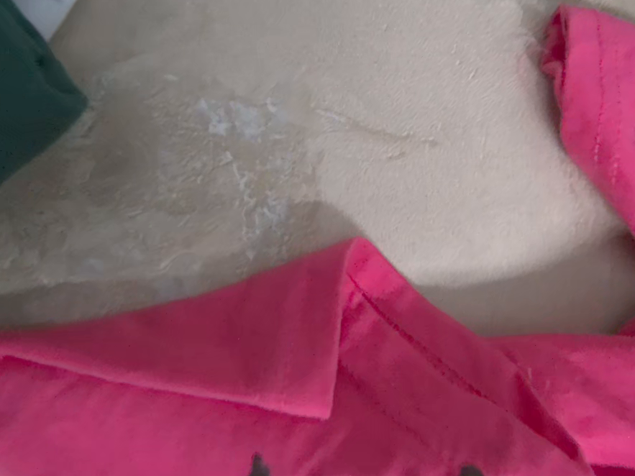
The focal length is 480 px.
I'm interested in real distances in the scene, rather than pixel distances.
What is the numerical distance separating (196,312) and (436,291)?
0.081m

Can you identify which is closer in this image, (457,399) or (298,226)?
(457,399)

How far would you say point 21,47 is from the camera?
11.1cm

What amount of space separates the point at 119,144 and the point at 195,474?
0.312 ft

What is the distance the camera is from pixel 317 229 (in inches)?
6.54

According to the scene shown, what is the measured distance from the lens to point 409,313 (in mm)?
160

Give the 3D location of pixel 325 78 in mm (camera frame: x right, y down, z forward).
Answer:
(3, -52, 165)

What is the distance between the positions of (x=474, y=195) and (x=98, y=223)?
126 mm

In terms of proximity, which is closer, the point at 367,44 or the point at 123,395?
the point at 123,395

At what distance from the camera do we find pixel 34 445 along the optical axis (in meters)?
0.144

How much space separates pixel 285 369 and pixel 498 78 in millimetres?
123

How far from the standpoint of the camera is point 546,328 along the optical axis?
175 millimetres

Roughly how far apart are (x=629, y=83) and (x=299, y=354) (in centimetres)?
14.4

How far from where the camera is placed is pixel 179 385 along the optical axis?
13.8 cm

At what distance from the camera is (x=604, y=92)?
0.514ft

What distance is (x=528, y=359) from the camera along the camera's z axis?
15.0cm

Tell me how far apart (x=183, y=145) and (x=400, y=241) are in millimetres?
78

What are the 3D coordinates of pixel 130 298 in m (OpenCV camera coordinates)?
(-0.058, 0.017, 0.161)

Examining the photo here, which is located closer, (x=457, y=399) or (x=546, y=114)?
(x=457, y=399)

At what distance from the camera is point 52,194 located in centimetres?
15.8

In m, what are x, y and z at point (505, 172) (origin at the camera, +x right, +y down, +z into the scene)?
(0.070, -0.023, 0.172)
